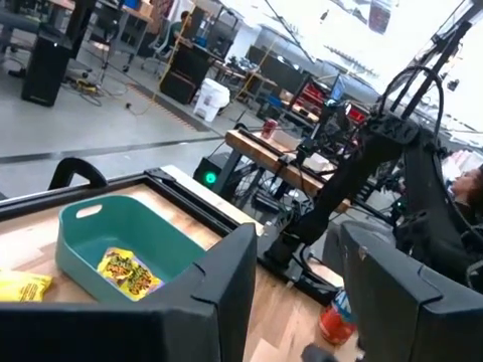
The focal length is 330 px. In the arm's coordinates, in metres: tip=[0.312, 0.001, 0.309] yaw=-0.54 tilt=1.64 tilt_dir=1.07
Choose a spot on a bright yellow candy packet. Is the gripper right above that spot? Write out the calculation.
Bright yellow candy packet: at (0, 286)
Going straight down, the gripper lands: below the image
Gap right in the image: about -0.204 m
Gap up in the image: about 0.232 m
Image right, in the arm's axes = (cos(yaw), sin(yaw)) = (cos(-0.54), sin(-0.54)) = (0.858, -0.514)
Image up, in the arm's axes = (-sin(yaw), cos(yaw)) = (0.514, 0.858)
Move = gap right * image right + gap up * image up = -0.204 * (0.858, -0.514) + 0.232 * (0.514, 0.858) = (-0.056, 0.304) m
Target = tip + move = (0.312, 0.001) + (-0.056, 0.304) = (0.256, 0.305) m
Distance to move = sqrt((-0.056)^2 + 0.304^2) = 0.309 m
Lined up (within 0.02 m)? 0.309 >= 0.02, so no
